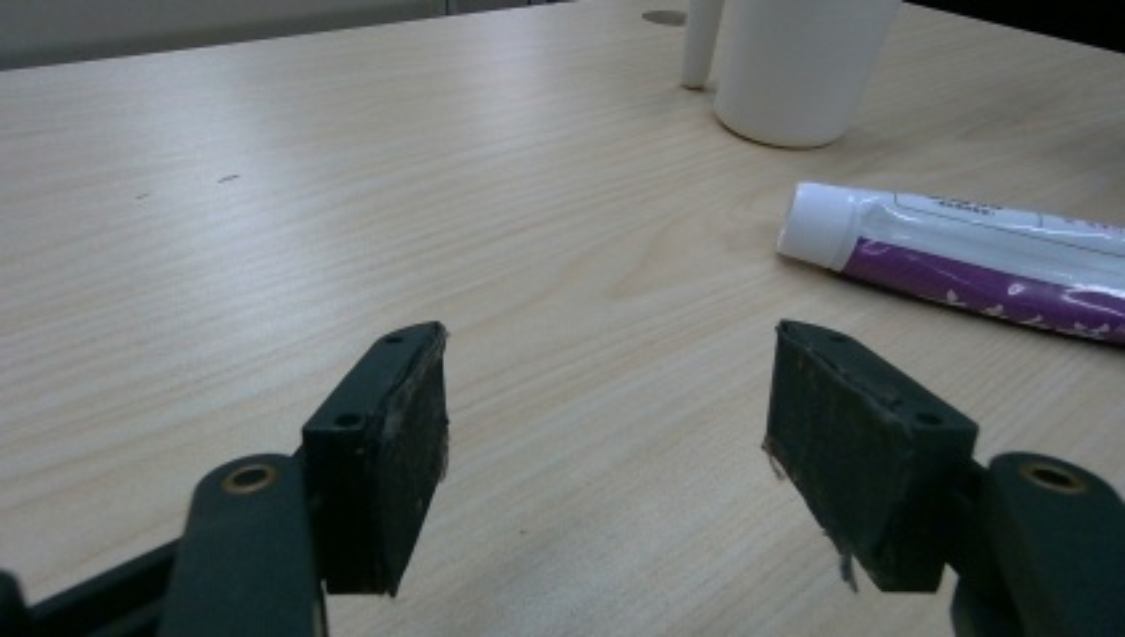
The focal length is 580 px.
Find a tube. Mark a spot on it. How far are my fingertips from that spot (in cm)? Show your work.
Where the fingertips would meet: pixel (611, 356), depth ≈ 11.4 cm
Tube: pixel (1020, 266), depth ≈ 18.5 cm
Forward = object depth - fingertip depth = 18.5 - 11.4 = 7.1 cm
Right of the fingertips ≈ 13.9 cm
Down from the fingertips ≈ -2.4 cm
Total distance = √(forward² + right² + down²) = √(7.1² + 13.9² + (-2.4)²) = 15.8 cm
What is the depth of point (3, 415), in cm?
14.9
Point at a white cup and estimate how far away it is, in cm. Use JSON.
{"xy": [802, 46], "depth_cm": 25.5}
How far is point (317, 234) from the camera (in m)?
0.217
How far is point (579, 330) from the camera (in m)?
0.184
